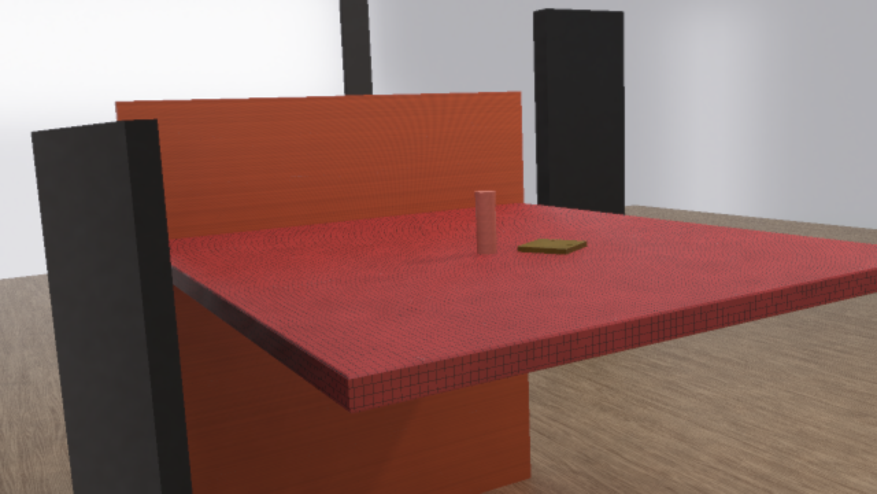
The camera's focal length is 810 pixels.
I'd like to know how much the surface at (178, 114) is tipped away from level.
Around 90°
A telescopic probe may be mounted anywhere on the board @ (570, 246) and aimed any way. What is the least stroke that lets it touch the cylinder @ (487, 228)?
Around 3cm
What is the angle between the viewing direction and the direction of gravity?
Around 81°
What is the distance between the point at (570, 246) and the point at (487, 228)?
Around 12cm
